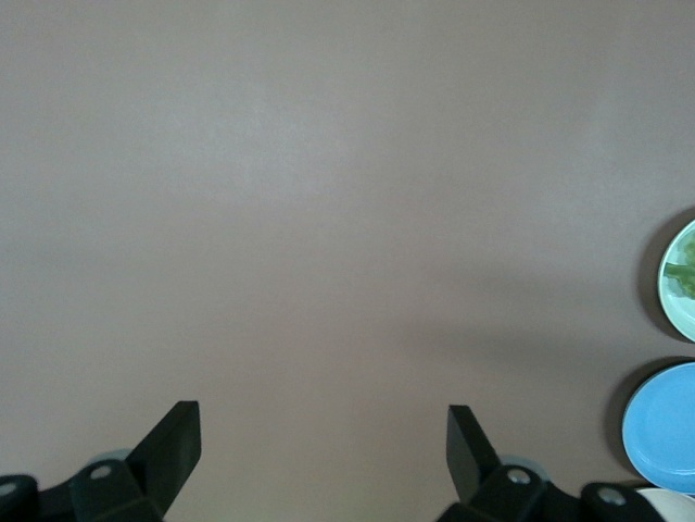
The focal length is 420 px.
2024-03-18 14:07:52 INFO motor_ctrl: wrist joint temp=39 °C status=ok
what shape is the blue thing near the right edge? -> it looks round, though the edge of the photo cuts part of it off.
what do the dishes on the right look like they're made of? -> plastic, by the look of it
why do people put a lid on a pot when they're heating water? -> the lid keeps the heat and steam in, so the water boils faster.
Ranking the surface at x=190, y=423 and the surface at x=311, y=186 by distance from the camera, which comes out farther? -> surface at x=311, y=186
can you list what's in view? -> there's a pale green dish with something leafy green on it, a blue dish, part of a white item, and two black gripper fingers on a plain greyish surface.
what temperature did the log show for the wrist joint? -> the log shows the wrist joint at 39 °C.
